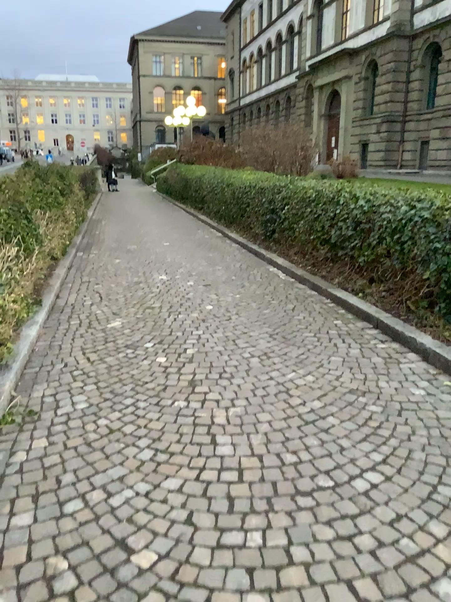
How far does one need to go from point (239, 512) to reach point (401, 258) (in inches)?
132

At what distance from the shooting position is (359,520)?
209cm

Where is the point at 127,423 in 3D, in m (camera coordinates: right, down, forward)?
(-0.57, 0.75, 2.90)

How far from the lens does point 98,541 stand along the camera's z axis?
199 centimetres

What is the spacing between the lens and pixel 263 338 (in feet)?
14.1

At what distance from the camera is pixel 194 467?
247cm

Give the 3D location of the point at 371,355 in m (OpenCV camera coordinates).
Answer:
(1.15, 0.48, 3.90)

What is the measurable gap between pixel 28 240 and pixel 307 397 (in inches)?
130

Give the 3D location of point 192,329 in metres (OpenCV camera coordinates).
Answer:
(-0.29, 0.32, 4.51)

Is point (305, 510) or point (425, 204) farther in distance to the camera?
point (425, 204)

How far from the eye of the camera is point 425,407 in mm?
3074

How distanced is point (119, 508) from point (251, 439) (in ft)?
2.71

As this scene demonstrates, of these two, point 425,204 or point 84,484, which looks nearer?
point 84,484

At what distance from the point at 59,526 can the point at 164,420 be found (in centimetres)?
94

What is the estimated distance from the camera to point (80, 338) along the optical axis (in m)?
4.33

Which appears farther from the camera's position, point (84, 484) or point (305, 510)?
point (84, 484)

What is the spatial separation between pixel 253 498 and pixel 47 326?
3.11m

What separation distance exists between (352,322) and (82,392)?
102 inches

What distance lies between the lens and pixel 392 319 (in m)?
4.47

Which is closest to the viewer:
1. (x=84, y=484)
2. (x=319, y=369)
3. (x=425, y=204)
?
(x=84, y=484)

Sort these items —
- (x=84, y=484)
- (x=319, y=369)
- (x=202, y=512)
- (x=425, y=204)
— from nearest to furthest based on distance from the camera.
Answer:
(x=202, y=512) → (x=84, y=484) → (x=319, y=369) → (x=425, y=204)

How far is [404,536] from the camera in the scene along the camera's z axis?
1995mm

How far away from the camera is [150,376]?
139 inches
